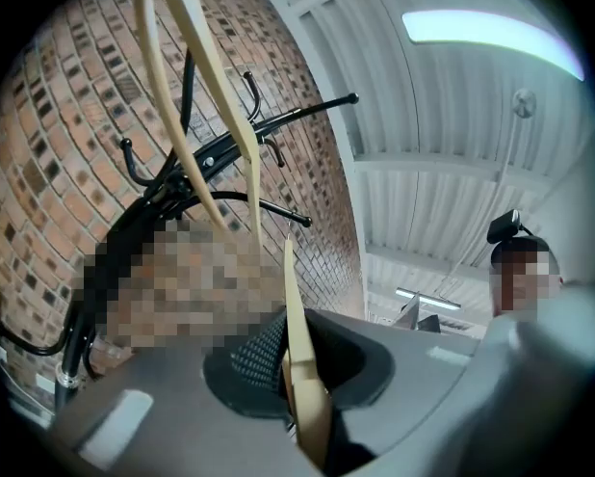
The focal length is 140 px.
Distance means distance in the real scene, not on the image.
spatial distance the spot at pixel (235,218) to the spot at pixel (344,238): 1.110 m
the spot at pixel (235,218) vs the spot at pixel (300,130) nearer: The spot at pixel (235,218)
the spot at pixel (344,238) depth beyond the spot at pixel (294,136): 0.731 m
distance from camera to the spot at pixel (376,200): 1.689 m
the spot at pixel (294,159) camera depth: 0.695 m
